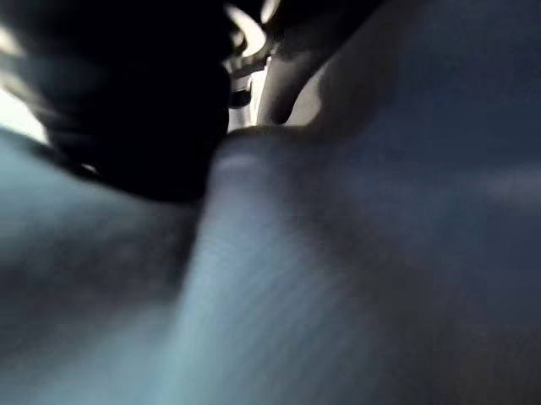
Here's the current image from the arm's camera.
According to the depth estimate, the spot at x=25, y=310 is 4 cm from the camera.
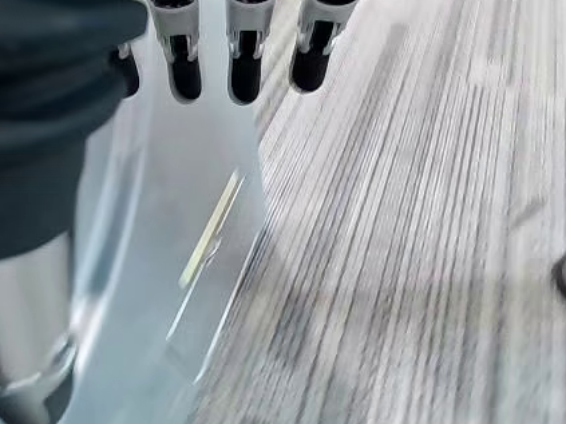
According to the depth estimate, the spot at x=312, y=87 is 18 cm from the camera.
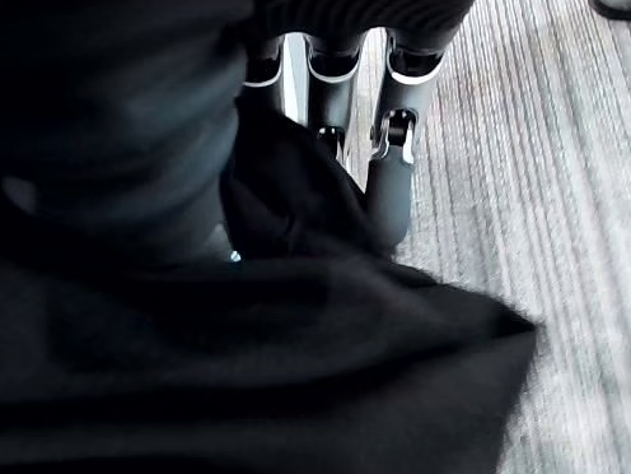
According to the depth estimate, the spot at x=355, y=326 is 8 cm from the camera.
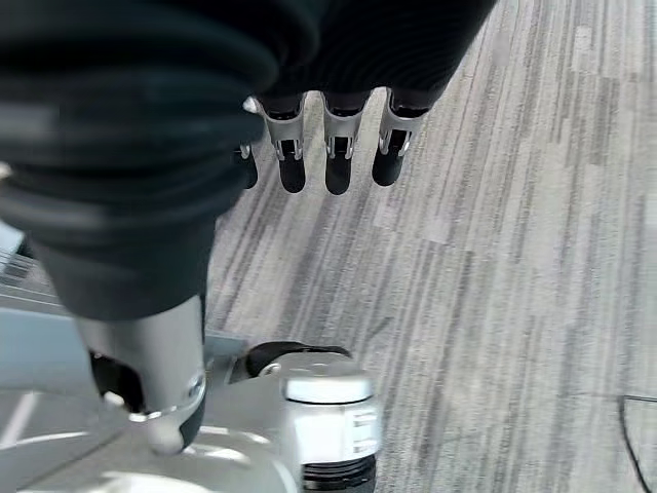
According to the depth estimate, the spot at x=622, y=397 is 50 cm from the camera.
